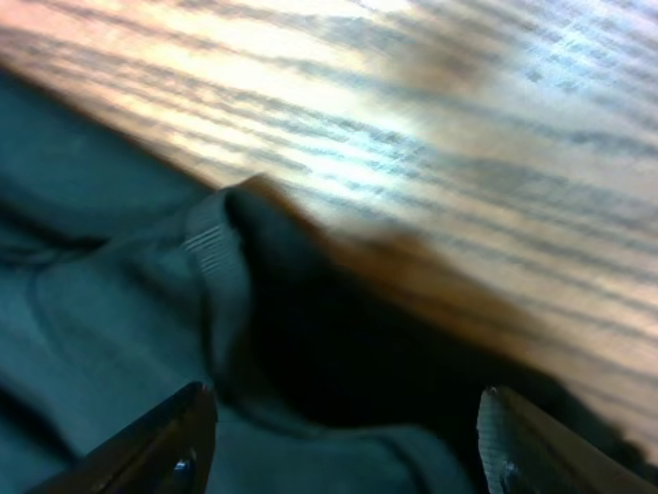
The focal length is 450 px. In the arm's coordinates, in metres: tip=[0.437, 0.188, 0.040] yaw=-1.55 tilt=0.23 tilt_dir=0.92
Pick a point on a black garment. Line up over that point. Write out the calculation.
Black garment: pixel (117, 283)
Going straight down, the gripper lands at: (372, 319)
Offset right in the picture ≈ -0.078 m
Offset up in the picture ≈ 0.011 m
Picture right, in the arm's axes = (cos(yaw), sin(yaw)) = (cos(-1.55), sin(-1.55)) = (0.021, -1.000)
Picture up, in the arm's axes = (-sin(yaw), cos(yaw)) = (1.000, 0.021)
Move = offset right × picture right + offset up × picture up = -0.078 × (0.021, -1.000) + 0.011 × (1.000, 0.021) = (0.009, 0.078) m
Target = tip + move = (0.437, 0.188) + (0.009, 0.078) = (0.446, 0.266) m
Length of the move = √(0.009² + 0.078²) = 0.079 m
Lined up to begin with (within 0.02 m)? 0.079 ≥ 0.02, so no
